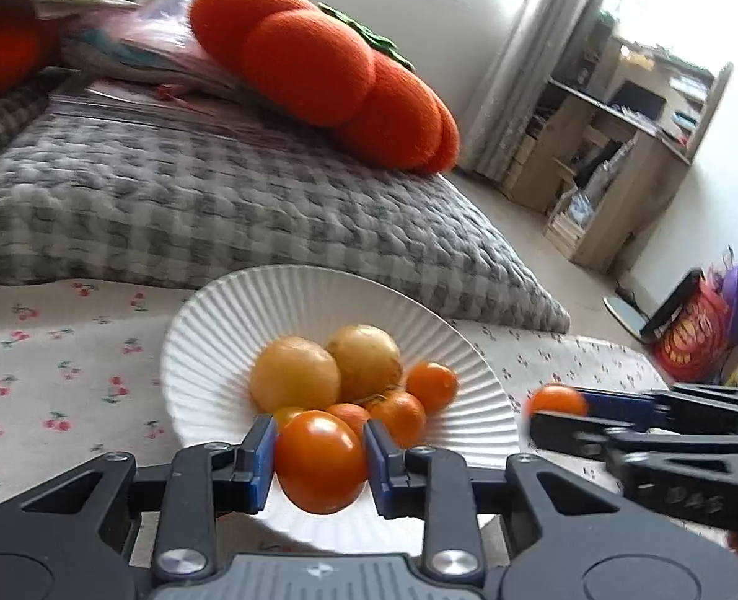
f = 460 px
Operator: Compute the depth of the surface at x=606, y=130 in camera coordinates. Give it in metres.
Robot: Looks like 2.01 m.
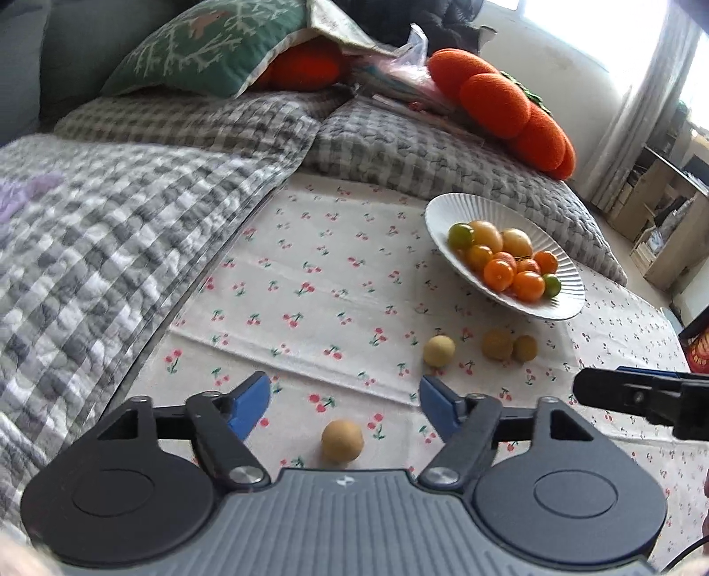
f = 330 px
Operator: Compute the depth of the surface at x=336, y=154 in camera coordinates. Give it in metres.
Robot: Looks like 0.41 m.
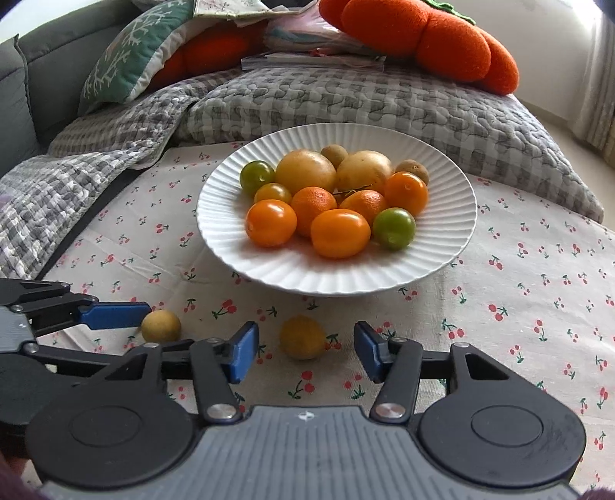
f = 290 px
Operator: Compute the depth of the surface at x=318, y=74 in camera coordinates. Give it in metres.
Robot: Looks like 0.34 m.
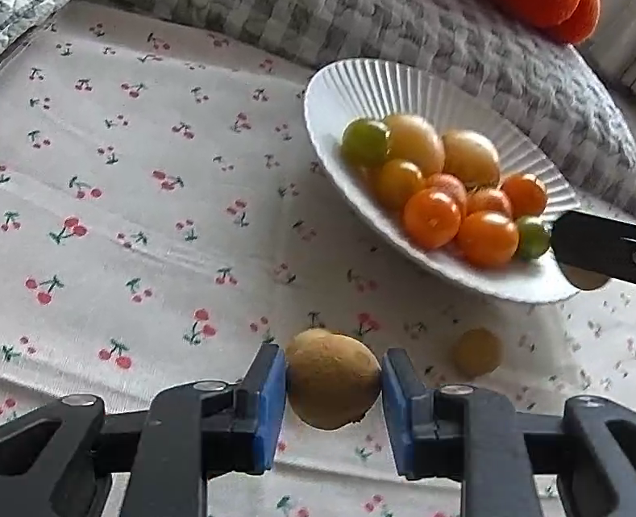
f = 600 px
Operator: Compute the depth of the surface at x=352, y=438 in camera coordinates. Give it in metres.
Robot: Looks like 0.26 m.
